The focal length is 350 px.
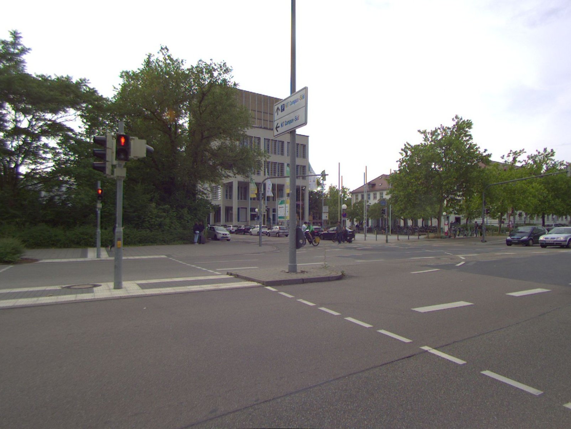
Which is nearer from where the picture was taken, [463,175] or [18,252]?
[18,252]

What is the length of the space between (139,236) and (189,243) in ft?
11.0

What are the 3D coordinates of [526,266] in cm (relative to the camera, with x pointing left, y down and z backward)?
(-784, 162, -1152)

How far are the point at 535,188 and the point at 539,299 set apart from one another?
58836 mm

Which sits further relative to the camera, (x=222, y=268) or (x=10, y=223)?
(x=10, y=223)

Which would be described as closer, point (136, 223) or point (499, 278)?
point (499, 278)

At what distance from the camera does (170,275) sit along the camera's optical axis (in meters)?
9.11

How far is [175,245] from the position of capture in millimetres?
21309

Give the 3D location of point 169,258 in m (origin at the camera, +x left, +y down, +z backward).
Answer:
(4.82, 1.77, -14.53)

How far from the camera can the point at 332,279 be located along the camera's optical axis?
8.39m

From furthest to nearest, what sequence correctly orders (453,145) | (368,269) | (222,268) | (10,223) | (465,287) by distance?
(453,145) > (10,223) > (222,268) > (368,269) > (465,287)

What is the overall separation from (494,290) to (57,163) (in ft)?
82.5

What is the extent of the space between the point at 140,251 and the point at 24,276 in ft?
28.4

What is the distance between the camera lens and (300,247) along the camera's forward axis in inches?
870

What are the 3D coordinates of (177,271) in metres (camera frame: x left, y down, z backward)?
(3.11, 1.58, -10.10)

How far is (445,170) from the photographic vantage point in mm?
34751

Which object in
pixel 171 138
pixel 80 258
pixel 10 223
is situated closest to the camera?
pixel 80 258

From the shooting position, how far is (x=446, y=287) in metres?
7.58

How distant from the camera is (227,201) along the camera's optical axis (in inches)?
2712

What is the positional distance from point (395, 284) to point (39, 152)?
2893 centimetres

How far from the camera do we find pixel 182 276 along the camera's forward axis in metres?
8.55

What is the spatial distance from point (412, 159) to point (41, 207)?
110 feet

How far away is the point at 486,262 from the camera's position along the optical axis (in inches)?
481
